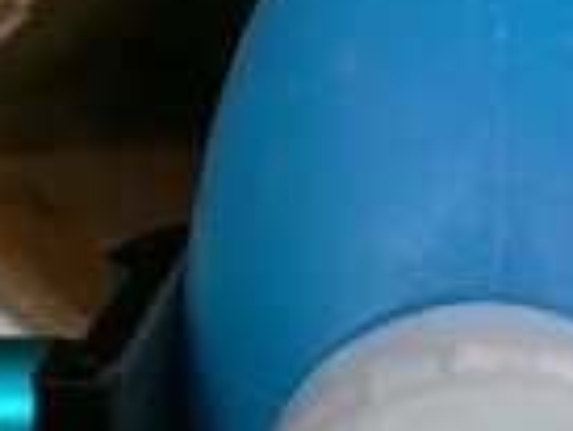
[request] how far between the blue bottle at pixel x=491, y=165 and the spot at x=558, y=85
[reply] 10 mm
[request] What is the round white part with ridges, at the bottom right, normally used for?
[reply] closing a container
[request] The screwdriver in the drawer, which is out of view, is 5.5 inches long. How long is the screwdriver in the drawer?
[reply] 5.5 inches
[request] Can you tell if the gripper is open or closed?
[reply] No, not enough of it is visible
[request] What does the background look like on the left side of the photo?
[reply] It is blurry, with brown areas lower down and a dark shadow above.
